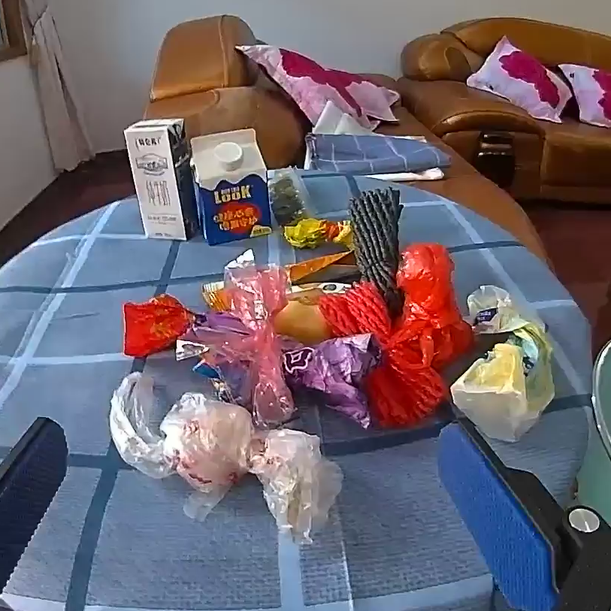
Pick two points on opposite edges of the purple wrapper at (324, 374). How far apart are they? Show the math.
Real size ≈ 4.9 cm
Edges: (284, 369), (363, 380)
Size in pixels = √((363 − 284)² + (380 − 369)²) = 80 px
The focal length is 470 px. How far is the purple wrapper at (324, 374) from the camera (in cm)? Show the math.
Distance = focal length × real size ÷ size in pixels = 470 × 4.9 ÷ 80 = 28.8 cm
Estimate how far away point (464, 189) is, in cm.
108.7
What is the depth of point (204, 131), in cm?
121.4
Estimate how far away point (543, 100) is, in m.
1.741
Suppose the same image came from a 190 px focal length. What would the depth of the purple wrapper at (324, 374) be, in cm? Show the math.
Distance = focal length × real size ÷ size in pixels = 190 × 4.9 ÷ 80 = 11.6 cm
